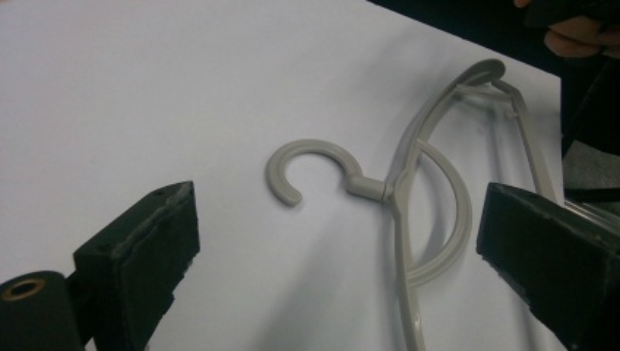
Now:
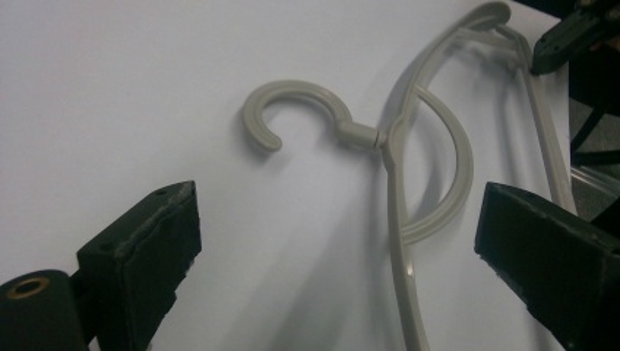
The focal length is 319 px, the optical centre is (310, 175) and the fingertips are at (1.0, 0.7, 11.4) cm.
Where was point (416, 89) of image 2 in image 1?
[418, 143]
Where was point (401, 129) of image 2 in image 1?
[406, 181]
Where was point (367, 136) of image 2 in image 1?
[376, 189]
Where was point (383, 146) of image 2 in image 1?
[390, 198]
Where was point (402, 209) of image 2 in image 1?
[408, 255]
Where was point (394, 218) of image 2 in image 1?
[400, 262]
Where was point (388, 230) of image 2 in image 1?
[395, 275]
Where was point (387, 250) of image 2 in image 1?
[395, 293]
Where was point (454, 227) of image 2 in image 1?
[454, 270]
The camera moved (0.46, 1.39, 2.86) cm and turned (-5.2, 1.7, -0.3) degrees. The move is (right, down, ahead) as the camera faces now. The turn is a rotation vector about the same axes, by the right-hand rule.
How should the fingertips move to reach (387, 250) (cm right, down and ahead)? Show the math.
Match in image 1: (395, 293)
Lens distortion: small, but the parallax is too slight for a reliable depth
Depth by eye ≈ 16.4 cm
Right of the camera = (x - centre x) · depth / focal length = (387 - 310) · 16.4 / 319 = 4.0 cm
Down from the camera = (y - centre y) · depth / focal length = (250 - 175) · 16.4 / 319 = 3.9 cm
From the fingertips = (right, down, depth) - fingertips = (4.0, 3.9, 16.4) - (1.0, 0.7, 11.4) = (3.0, 3.2, 5.0) cm
Between the fingers? no
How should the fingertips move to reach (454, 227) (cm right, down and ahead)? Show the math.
Match in image 1: (454, 270)
Lens distortion: small, but the parallax is too slight for a reliable depth
Depth by eye ≈ 17.8 cm
Right of the camera = (x - centre x) · depth / focal length = (454 - 310) · 17.8 / 319 = 8.0 cm
Down from the camera = (y - centre y) · depth / focal length = (227 - 175) · 17.8 / 319 = 2.9 cm
From the fingertips = (right, down, depth) - fingertips = (8.0, 2.9, 17.8) - (1.0, 0.7, 11.4) = (7.0, 2.2, 6.4) cm
Between the fingers? no
